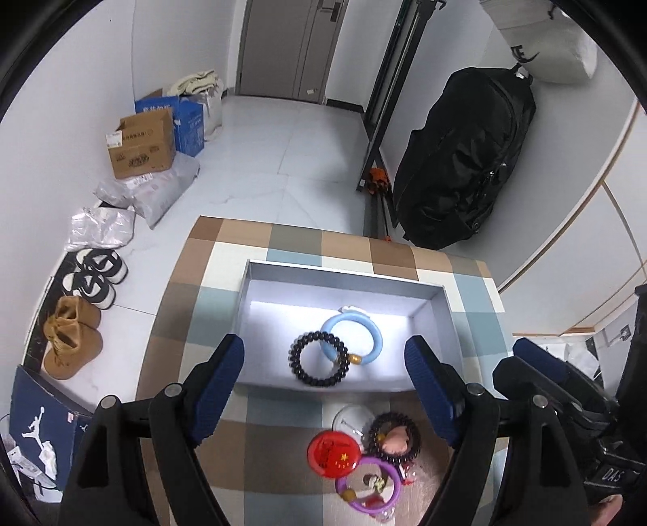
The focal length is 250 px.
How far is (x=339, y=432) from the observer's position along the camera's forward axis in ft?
0.577

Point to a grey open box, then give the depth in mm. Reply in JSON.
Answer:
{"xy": [452, 319], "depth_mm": 199}

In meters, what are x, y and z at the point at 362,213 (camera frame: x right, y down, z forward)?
(0.169, -0.269, 1.042)

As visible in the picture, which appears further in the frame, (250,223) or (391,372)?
(250,223)

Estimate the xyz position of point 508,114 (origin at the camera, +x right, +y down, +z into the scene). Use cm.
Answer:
(31.6, -27.5, 26.5)

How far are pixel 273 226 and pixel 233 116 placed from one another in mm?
1705

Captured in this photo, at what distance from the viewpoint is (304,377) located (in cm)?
20.0

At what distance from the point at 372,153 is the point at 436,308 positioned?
924 mm

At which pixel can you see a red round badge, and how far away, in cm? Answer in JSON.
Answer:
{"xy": [334, 450], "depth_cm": 16.3}

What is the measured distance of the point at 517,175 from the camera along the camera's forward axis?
1.202 ft

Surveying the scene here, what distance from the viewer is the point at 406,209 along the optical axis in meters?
0.552

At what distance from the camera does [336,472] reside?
0.152 meters

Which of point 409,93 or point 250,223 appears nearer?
point 250,223

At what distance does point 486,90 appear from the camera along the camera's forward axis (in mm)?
282

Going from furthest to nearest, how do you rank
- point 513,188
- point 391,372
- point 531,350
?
point 513,188
point 391,372
point 531,350

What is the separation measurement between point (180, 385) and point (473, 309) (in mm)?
337

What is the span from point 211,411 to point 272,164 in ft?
4.106

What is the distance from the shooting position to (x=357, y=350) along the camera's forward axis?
230 mm

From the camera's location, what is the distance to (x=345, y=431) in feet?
0.593

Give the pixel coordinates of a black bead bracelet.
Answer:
(318,358)

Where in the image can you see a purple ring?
[370, 484]

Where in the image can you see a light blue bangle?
[350,339]

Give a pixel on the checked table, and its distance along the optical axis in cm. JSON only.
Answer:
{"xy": [227, 283], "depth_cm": 24.4}
